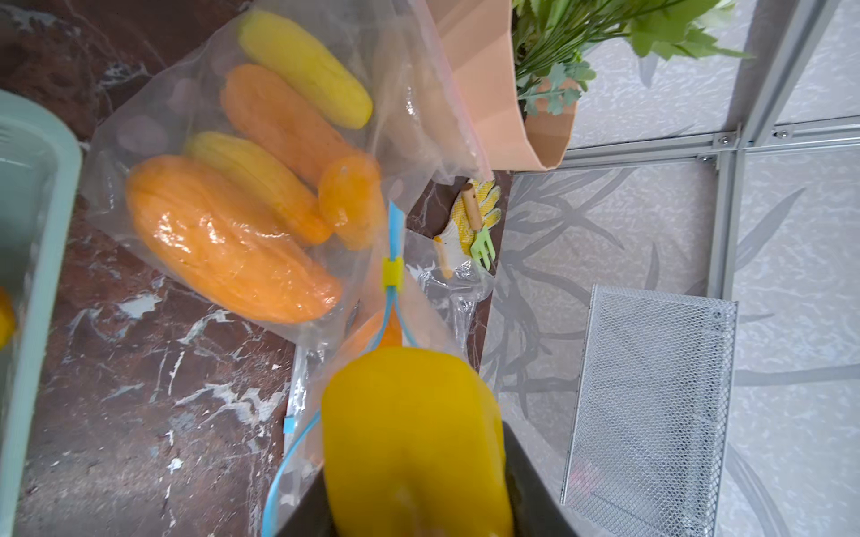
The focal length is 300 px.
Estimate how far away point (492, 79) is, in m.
0.24
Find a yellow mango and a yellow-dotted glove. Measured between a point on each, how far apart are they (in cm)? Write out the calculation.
Yellow mango: at (276, 41), depth ≈ 22.9 cm
Yellow-dotted glove: at (458, 233), depth ≈ 51.4 cm
Offset in the image plane ≈ 19.8 cm
Depth offset = 51.4 − 22.9 = 28.5 cm
Distance = √(offset in the image plane² + depth offset²) = √(19.8² + 28.5²) = 34.7 cm
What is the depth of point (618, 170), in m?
0.63
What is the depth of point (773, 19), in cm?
34.2
